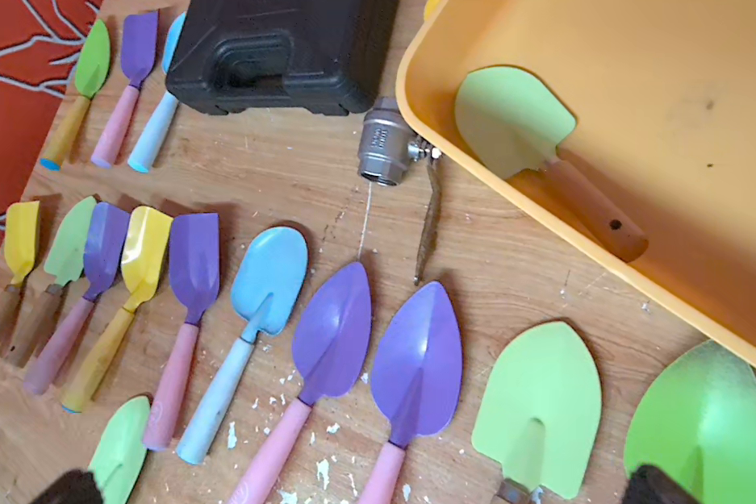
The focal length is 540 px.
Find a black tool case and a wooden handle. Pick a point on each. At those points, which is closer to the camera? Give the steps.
Black tool case: pixel (290, 22), depth ≈ 50.4 cm
Wooden handle: pixel (601, 216), depth ≈ 35.1 cm
Depths: 35.1 < 50.4
Closer to the camera: wooden handle
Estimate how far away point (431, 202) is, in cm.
43.7
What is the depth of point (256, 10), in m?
0.532
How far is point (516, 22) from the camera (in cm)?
45.2
